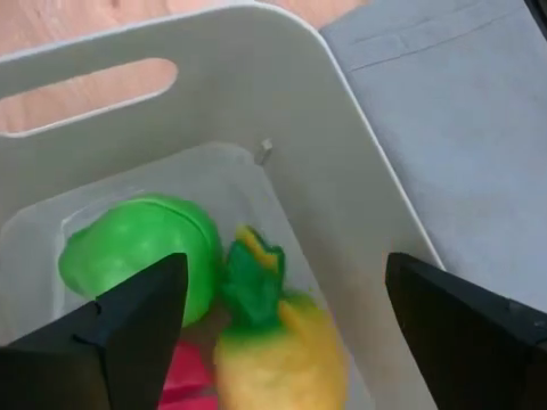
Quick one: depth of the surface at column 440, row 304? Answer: 3.2 inches
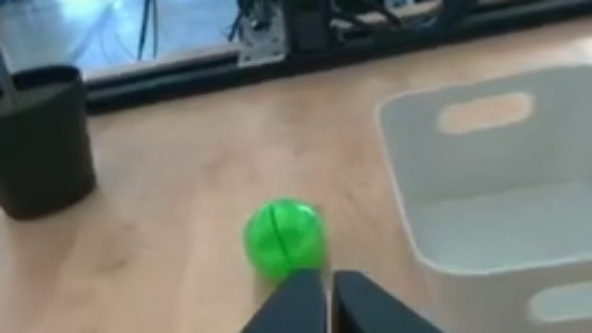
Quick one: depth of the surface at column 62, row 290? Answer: 18.7 inches
